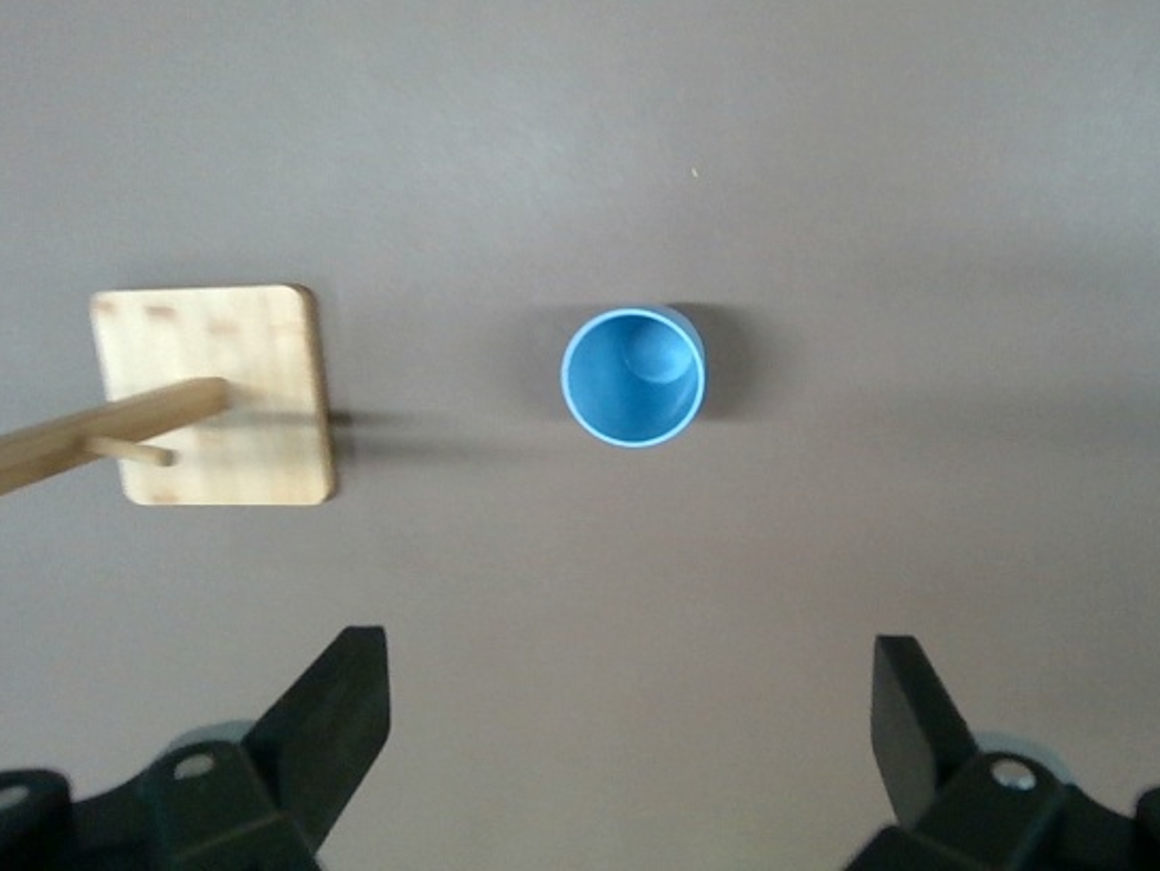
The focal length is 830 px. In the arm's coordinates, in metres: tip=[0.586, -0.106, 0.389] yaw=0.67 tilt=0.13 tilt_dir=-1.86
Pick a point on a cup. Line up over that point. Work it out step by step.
Cup: at (631, 375)
Going straight down, the gripper lands at: (729, 366)
Gap right in the image ≈ -0.066 m
Gap up in the image ≈ -0.004 m
Image right, in the arm's axes = (cos(yaw), sin(yaw)) = (cos(0.67), sin(0.67)) = (0.784, 0.621)
Image up, in the arm's axes = (-sin(yaw), cos(yaw)) = (-0.621, 0.784)
Move = gap right × image right + gap up × image up = -0.066 × (0.784, 0.621) + (-0.004) × (-0.621, 0.784) = (-0.049, -0.044) m
Target = tip + move = (0.586, -0.106) + (-0.049, -0.044) = (0.537, -0.150) m
Length of the move = √((-0.049)² + (-0.044)²) = 0.066 m
Lined up already (within 0.02 m)? 0.066 ≥ 0.02, so no
